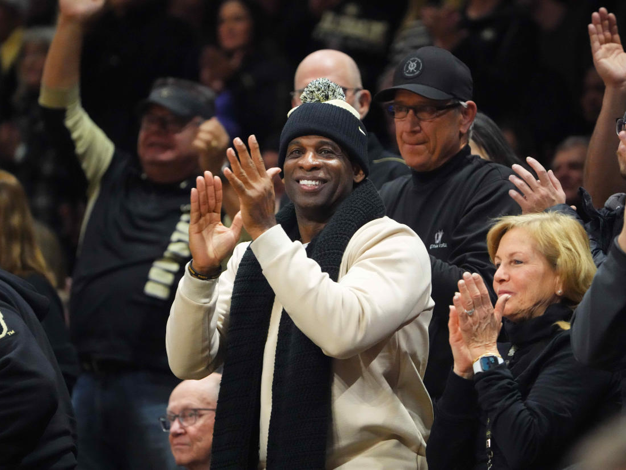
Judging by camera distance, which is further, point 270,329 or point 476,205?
point 476,205

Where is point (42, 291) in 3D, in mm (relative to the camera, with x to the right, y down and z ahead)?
(-1119, 233, 8492)

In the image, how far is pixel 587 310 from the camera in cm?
513

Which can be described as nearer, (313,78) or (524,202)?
(524,202)

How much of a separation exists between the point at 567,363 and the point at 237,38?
27.7ft

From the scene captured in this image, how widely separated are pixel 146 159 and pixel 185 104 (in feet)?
1.18

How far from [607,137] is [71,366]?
89.7 inches

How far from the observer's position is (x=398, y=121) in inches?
301

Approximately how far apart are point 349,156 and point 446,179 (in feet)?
4.89

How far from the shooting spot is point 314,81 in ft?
20.7

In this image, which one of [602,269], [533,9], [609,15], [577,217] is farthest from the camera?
[533,9]

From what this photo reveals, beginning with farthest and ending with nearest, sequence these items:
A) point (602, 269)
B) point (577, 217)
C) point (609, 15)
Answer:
point (609, 15) > point (577, 217) > point (602, 269)

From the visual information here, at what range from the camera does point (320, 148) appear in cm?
600

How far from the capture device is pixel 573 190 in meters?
9.67

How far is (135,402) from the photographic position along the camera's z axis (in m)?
9.10

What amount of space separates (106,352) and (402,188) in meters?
2.05

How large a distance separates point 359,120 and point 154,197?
3.99 m

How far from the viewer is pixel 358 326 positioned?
5321 mm

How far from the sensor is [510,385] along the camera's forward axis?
5.54m

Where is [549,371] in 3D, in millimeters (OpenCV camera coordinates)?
(647, 373, 5634)

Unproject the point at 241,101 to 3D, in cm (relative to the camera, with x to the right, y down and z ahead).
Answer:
(-46, -87, 1336)

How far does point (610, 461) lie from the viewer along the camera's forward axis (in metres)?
2.37

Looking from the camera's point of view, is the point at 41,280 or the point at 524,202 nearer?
the point at 524,202
